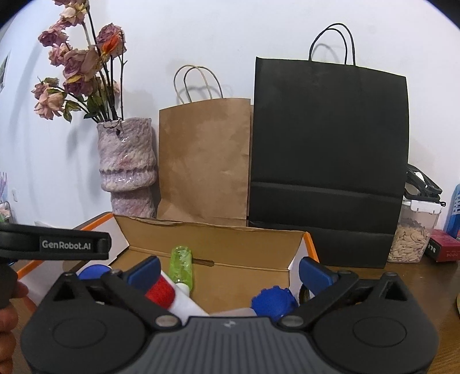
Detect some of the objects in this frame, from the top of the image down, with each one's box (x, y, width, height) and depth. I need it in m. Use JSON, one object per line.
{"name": "black paper bag", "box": [249, 24, 160, 243], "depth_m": 0.277}
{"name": "dried pink flower", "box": [63, 47, 38, 34], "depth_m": 0.241}
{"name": "brown paper bag", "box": [157, 65, 94, 161], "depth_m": 0.373}
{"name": "dried pink flower", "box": [64, 75, 29, 21], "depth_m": 0.264}
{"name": "textured ceramic vase", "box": [97, 118, 60, 99], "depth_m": 0.376}
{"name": "cardboard box", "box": [18, 213, 299, 100], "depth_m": 0.323}
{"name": "green plastic bottle", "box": [168, 246, 25, 45], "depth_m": 0.270}
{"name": "red and white tube", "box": [145, 271, 64, 54], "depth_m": 0.182}

